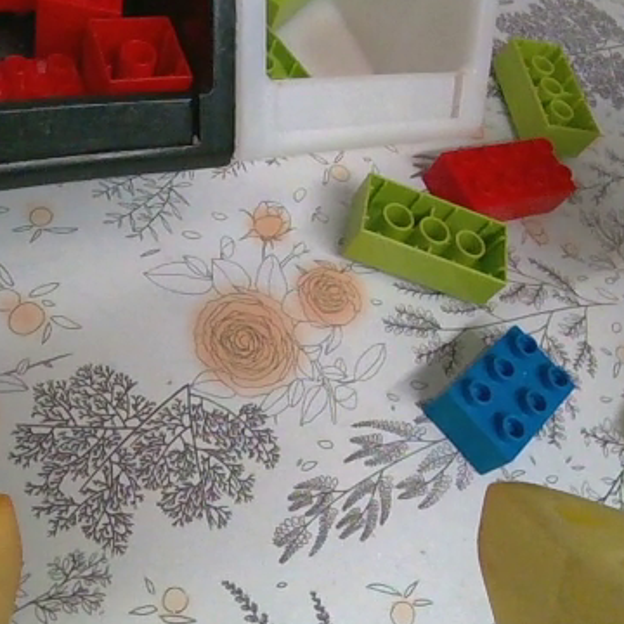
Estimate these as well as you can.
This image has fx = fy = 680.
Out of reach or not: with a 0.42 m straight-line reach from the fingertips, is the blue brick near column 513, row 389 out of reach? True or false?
false
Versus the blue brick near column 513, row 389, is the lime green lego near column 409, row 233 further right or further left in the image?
left
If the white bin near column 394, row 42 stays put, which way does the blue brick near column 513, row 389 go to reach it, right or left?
left
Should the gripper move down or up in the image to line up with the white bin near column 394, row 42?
up
